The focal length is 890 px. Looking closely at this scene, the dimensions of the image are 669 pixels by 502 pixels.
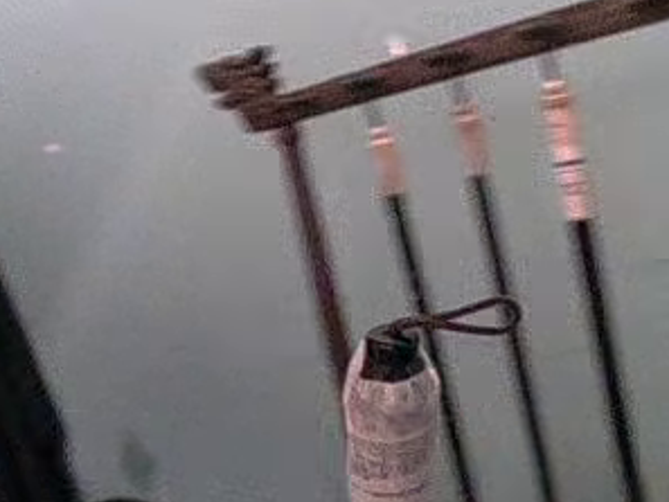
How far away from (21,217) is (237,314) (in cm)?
33.6

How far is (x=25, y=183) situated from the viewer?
89.3 cm

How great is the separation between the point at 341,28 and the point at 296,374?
27.0 cm

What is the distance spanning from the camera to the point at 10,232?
37.71 inches

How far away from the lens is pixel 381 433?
0.394 ft

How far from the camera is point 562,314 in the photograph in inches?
19.34

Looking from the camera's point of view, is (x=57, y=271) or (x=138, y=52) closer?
(x=138, y=52)

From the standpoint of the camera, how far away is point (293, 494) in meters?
0.730

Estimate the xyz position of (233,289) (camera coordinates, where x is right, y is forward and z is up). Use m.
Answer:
(-0.080, 0.709, -0.031)

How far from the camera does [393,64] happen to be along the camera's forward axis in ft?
1.188

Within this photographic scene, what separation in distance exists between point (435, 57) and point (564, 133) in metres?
0.063

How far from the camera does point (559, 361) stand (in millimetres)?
502

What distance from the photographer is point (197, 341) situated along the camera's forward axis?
76.7 centimetres

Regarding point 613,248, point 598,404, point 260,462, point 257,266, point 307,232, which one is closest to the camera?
point 307,232

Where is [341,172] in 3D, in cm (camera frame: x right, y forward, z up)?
(0.5, 58.7, 5.1)

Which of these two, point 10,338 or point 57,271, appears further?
point 10,338

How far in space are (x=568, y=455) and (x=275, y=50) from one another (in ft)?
1.043

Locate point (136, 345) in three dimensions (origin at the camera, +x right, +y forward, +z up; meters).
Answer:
(-0.188, 0.843, -0.091)

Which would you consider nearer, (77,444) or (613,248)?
(613,248)

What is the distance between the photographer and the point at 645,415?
0.473m

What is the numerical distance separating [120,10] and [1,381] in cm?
49.2

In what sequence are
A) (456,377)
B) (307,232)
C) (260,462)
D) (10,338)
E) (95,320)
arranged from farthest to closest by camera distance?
(10,338), (95,320), (260,462), (456,377), (307,232)

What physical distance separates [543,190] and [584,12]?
18.0 cm
